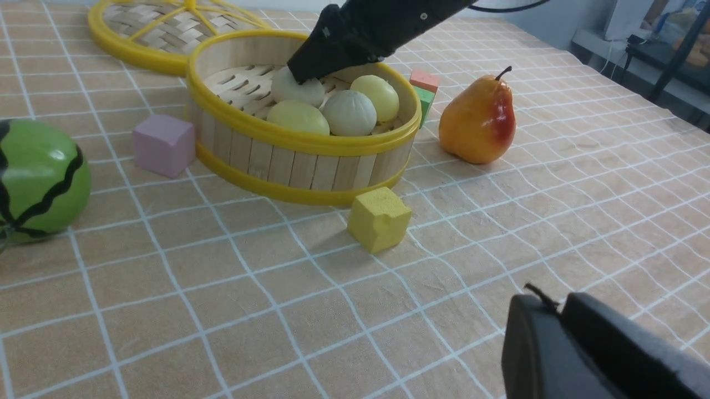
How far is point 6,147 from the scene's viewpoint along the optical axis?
282 millimetres

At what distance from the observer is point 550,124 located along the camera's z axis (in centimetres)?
72.8

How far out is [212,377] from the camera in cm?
28.1

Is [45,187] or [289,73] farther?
[289,73]

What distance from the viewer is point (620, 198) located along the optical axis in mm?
590

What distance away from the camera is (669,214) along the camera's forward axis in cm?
58.7

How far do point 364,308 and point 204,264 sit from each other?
114 mm

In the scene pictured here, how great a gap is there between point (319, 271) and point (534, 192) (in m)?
0.295

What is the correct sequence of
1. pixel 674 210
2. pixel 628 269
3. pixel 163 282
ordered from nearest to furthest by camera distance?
pixel 163 282
pixel 628 269
pixel 674 210

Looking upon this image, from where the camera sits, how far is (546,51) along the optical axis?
1073 mm

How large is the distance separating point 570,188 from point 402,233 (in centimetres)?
26.9

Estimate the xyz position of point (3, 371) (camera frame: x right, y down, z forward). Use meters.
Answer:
(-0.181, 0.085, 0.255)

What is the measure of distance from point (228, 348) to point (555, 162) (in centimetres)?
48.0

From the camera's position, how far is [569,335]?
9.7 cm

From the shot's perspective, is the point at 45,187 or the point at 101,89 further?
the point at 101,89

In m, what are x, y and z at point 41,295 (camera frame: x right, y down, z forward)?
(-0.185, 0.052, 0.295)

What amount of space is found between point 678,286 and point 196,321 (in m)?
0.429

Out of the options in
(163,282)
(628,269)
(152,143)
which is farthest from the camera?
(628,269)

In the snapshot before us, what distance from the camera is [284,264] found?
0.365m

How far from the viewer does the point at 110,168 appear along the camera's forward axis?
40.1 centimetres

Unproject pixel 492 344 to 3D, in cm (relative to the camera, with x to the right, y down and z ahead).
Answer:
(9.4, 9.8, 35.3)

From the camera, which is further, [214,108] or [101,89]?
[101,89]

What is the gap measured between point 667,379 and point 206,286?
0.950 feet
